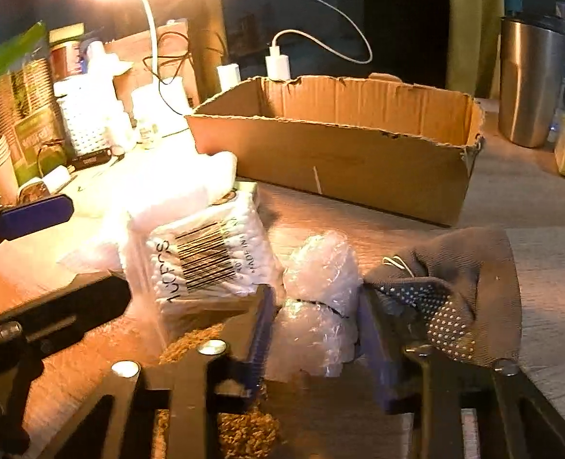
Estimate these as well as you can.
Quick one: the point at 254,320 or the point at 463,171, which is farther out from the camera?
The point at 463,171
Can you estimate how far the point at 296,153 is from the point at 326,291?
135 mm
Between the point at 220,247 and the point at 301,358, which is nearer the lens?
The point at 301,358
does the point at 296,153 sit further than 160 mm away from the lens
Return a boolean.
True
